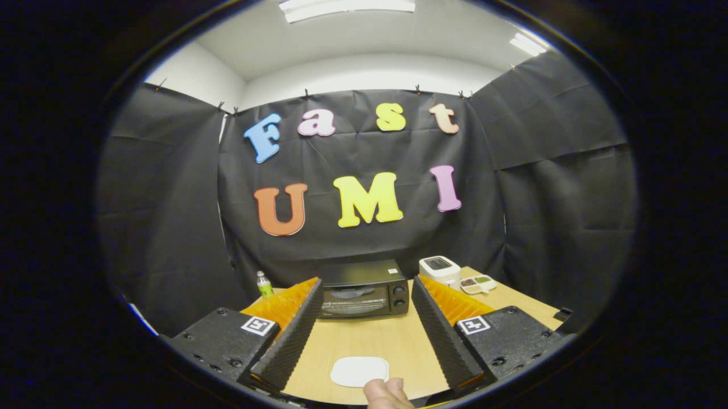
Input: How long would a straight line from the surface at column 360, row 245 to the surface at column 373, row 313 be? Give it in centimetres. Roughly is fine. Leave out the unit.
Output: 46
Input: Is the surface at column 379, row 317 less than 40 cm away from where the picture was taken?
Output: no
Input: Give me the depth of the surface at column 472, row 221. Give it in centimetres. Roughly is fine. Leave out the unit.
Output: 102
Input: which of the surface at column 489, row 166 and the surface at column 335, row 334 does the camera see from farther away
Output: surface at column 489, row 166
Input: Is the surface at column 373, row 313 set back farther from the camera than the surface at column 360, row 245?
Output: no
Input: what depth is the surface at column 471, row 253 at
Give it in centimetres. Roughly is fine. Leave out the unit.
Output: 101
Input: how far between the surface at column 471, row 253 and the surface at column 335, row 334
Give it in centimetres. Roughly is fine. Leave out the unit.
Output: 93
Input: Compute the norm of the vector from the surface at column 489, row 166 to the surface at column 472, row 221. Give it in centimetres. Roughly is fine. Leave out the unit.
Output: 46
